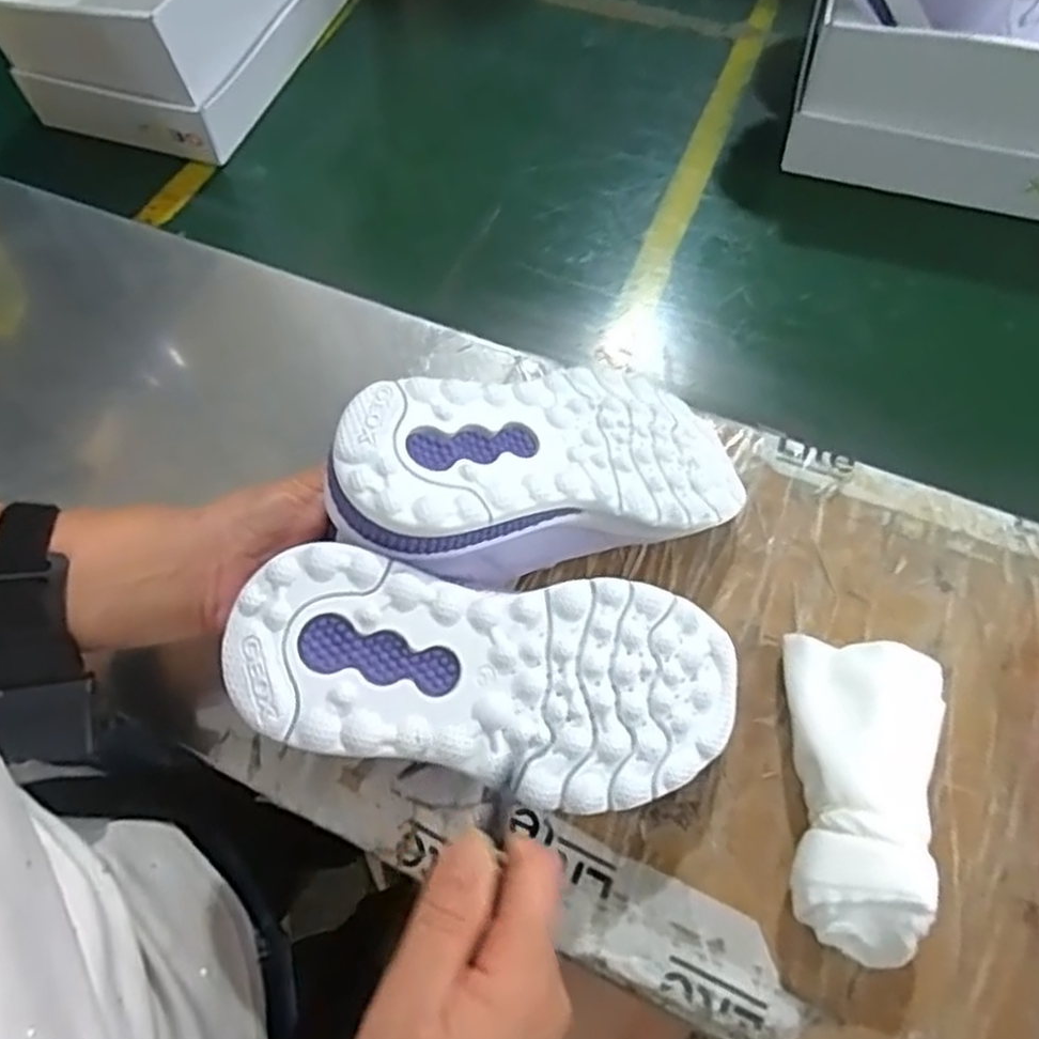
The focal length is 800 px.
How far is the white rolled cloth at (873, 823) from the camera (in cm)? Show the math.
Edges: (863, 642), (863, 966)
True size ≈ 13.2 cm
Size in the image = 966 − 642 = 324 px
Distance = focal length × true size ÷ size in the image = 800 × 13.2 ÷ 324 = 32.6 cm
